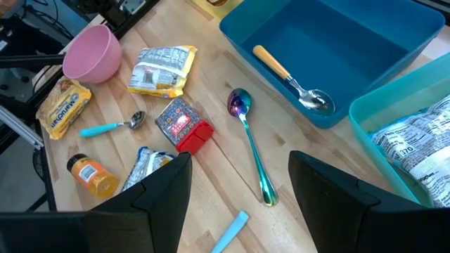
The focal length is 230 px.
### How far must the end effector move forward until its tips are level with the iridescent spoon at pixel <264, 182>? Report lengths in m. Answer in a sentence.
The approach depth from the fingertips to the iridescent spoon at pixel <264, 182> is about 0.182 m.

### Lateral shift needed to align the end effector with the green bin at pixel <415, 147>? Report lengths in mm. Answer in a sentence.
The horizontal offset in the image from the tool tip to the green bin at pixel <415, 147> is 193 mm right.

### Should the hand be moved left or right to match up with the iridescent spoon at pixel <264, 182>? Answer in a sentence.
Relative to my fingers, the iridescent spoon at pixel <264, 182> is on my right.

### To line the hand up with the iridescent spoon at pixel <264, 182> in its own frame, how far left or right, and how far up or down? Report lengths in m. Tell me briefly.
Shift 0.047 m right and 0.135 m down.

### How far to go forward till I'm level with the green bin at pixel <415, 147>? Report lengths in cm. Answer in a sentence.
Along the gripper's pointing direction, the green bin at pixel <415, 147> lies ahead of the fingertips by 12.3 cm.

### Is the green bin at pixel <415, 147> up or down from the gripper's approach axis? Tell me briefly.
You'd move down.

